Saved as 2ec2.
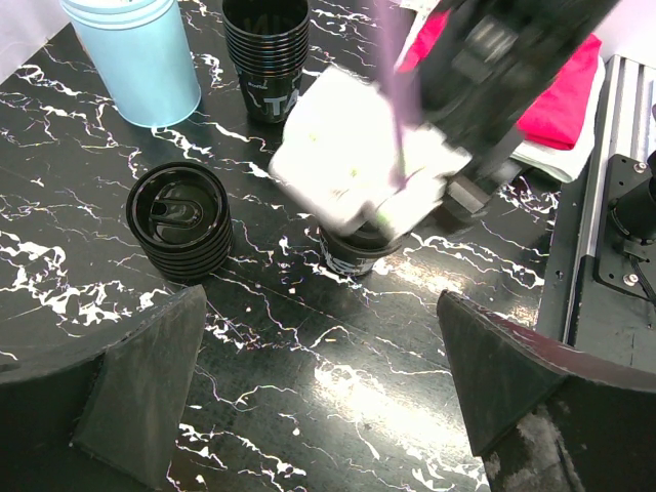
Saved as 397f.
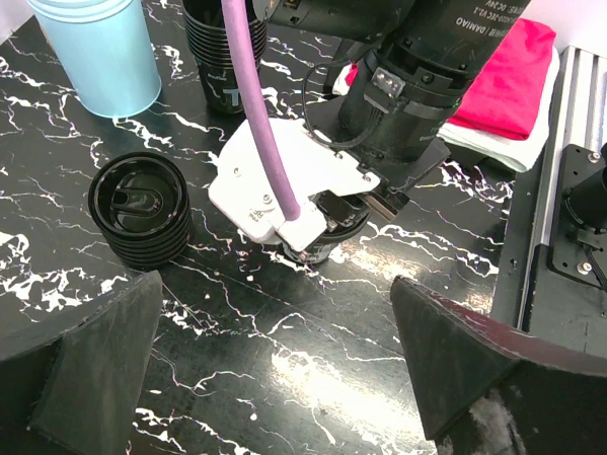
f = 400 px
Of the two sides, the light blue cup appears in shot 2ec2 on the left.
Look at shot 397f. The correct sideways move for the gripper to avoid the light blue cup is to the right.
